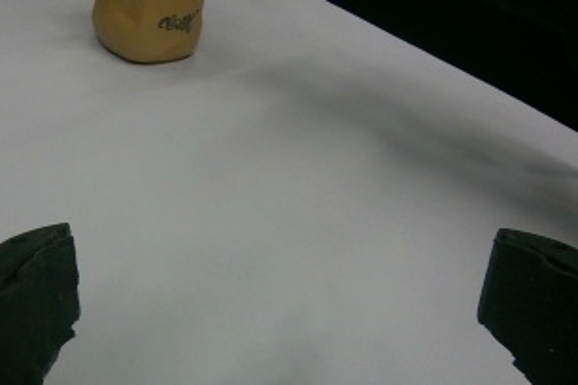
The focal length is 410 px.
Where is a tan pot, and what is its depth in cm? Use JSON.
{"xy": [146, 29], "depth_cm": 29.3}
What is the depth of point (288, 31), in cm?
44.5
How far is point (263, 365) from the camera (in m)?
0.169
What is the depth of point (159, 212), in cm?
21.3
